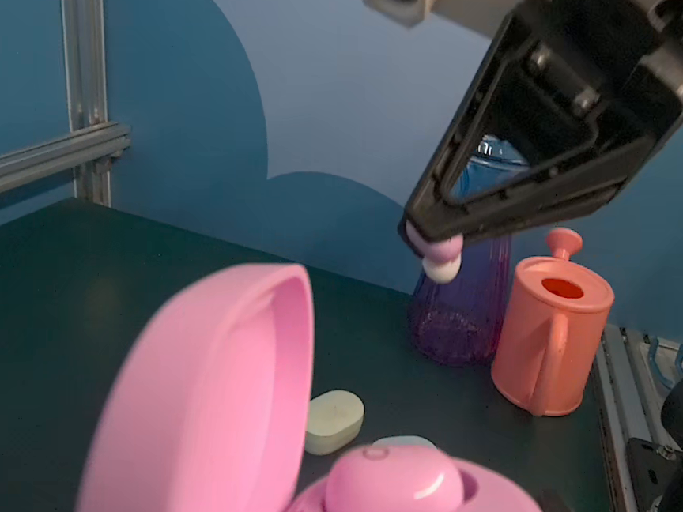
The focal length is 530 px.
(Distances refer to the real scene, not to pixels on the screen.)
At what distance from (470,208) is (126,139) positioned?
0.686 meters

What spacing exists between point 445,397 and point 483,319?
86 millimetres

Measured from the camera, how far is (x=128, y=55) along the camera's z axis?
2.347 ft

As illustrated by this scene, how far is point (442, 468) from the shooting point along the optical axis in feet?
0.299

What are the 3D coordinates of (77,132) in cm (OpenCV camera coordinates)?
(-33.4, -15.0, 72.3)

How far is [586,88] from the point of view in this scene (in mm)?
166

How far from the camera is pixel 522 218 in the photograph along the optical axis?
18.2 cm

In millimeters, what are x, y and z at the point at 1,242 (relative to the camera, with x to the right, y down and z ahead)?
(-382, -17, 657)

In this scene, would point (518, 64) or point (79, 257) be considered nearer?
point (518, 64)

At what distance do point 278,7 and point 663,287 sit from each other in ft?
1.921

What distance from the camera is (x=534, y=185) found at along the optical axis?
0.173m

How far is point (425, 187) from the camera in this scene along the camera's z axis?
6.99 inches

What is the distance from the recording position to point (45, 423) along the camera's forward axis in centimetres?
44.9

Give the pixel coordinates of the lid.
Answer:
(212, 419)

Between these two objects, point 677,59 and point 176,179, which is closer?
point 677,59

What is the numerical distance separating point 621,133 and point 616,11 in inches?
1.45

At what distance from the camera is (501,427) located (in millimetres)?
501

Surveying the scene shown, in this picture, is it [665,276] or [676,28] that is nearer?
[676,28]
